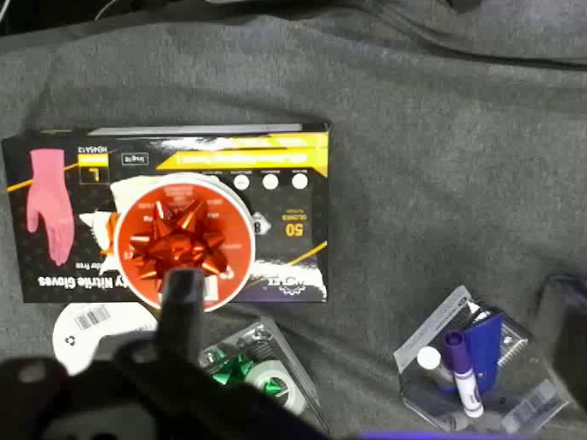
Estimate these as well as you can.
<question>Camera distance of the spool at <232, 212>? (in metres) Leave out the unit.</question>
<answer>0.431</answer>
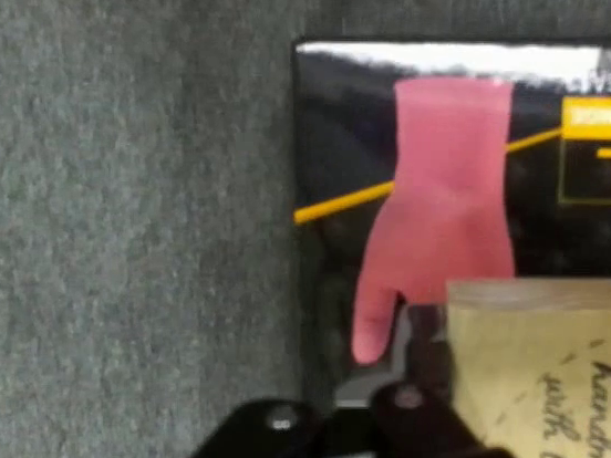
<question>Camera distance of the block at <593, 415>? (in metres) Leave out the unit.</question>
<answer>0.143</answer>
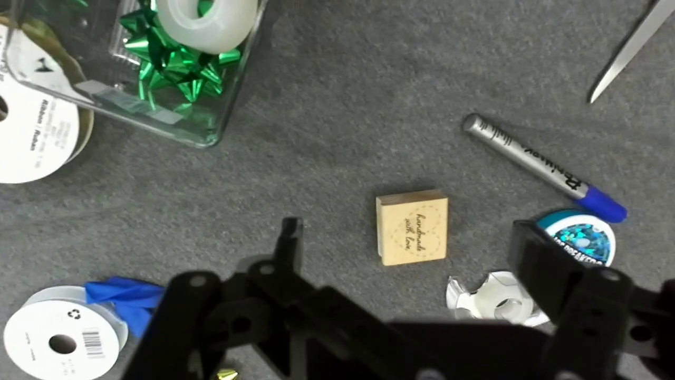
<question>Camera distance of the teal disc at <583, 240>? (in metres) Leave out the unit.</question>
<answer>0.320</answer>
